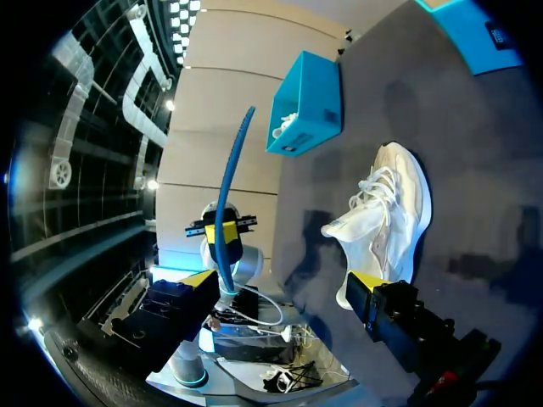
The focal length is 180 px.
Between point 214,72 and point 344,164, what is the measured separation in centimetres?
207.5

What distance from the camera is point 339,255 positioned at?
0.443m

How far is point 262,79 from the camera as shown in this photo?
1722 mm

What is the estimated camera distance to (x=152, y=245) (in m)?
5.247

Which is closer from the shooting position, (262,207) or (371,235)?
(371,235)

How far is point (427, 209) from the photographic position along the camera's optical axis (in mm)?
209

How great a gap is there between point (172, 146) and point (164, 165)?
246 millimetres

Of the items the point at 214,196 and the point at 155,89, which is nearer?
the point at 214,196

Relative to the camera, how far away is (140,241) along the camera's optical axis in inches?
198.96

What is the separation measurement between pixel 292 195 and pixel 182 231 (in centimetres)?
158.8

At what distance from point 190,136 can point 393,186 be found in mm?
2114

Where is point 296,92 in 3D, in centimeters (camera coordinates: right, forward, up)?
(6.0, 69.3, 53.1)

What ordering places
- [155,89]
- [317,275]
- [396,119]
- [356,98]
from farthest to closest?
[155,89]
[317,275]
[356,98]
[396,119]

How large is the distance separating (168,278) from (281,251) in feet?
4.717

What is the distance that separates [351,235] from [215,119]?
2053 millimetres

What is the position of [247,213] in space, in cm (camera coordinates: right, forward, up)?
(-40.7, 198.5, -5.3)

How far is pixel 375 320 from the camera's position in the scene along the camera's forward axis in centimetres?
6.3

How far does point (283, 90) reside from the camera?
2.238ft

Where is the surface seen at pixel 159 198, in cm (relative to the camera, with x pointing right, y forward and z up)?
(-140.6, 166.3, 11.0)

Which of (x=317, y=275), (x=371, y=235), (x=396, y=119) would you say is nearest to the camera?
(x=371, y=235)

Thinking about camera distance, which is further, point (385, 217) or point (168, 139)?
point (168, 139)

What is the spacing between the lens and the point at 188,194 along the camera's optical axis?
176.9cm

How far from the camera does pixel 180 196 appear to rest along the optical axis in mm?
1740
